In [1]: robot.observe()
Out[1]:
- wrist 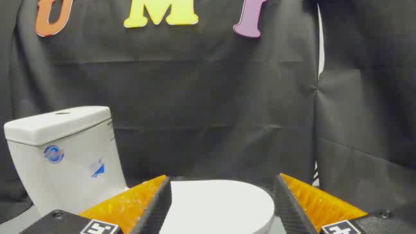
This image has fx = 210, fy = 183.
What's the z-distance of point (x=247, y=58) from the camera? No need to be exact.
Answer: 102 cm
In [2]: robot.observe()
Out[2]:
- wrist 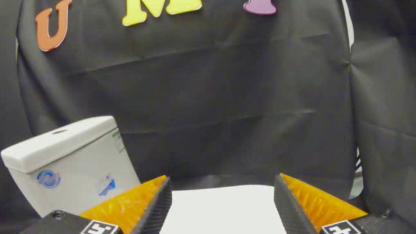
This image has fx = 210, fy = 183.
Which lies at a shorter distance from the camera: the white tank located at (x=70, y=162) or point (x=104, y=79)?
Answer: the white tank located at (x=70, y=162)
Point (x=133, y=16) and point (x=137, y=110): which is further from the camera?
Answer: point (x=137, y=110)
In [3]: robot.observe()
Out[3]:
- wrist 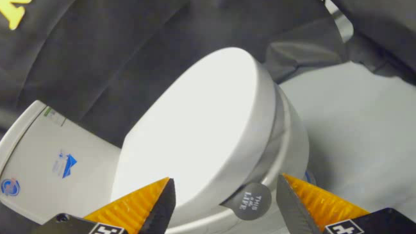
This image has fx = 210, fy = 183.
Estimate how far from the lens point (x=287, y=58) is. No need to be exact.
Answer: 92 cm
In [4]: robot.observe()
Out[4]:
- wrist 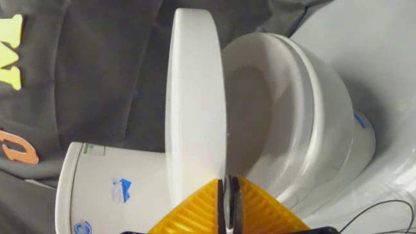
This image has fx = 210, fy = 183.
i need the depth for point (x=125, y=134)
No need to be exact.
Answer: 111 cm
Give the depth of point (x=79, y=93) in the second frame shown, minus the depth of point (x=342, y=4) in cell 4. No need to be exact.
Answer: 42 cm
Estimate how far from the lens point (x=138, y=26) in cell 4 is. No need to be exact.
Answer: 76 cm
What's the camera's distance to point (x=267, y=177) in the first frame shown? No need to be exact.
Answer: 118 cm
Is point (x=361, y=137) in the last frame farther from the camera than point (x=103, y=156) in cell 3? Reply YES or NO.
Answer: NO
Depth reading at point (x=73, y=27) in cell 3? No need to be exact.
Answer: 68 cm
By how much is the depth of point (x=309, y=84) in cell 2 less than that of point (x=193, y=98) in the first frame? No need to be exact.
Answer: 22 cm
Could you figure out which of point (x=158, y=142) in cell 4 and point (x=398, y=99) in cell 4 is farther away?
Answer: point (x=158, y=142) in cell 4
